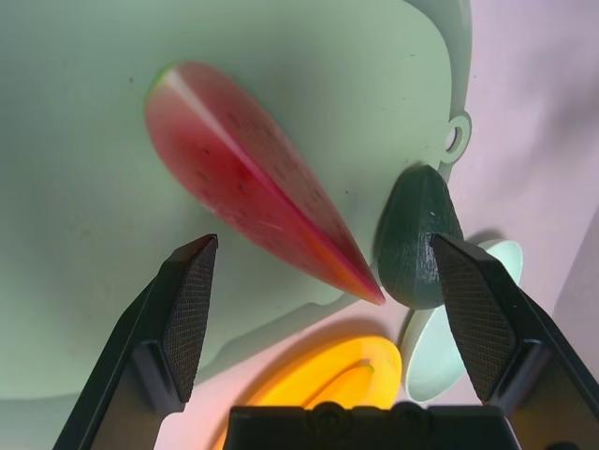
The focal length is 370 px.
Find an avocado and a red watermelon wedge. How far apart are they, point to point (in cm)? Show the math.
Avocado: pixel (418, 210), depth ≈ 21.6 cm
Red watermelon wedge: pixel (219, 142), depth ≈ 11.4 cm
Offset across the image ≈ 9.8 cm
Depth offset = 21.6 - 11.4 = 10.2 cm
Total distance = √(offset across the image² + depth offset²) = √(9.8² + 10.2²) = 14.1 cm
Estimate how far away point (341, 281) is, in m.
0.157
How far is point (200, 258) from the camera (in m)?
0.110
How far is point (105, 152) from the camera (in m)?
0.137
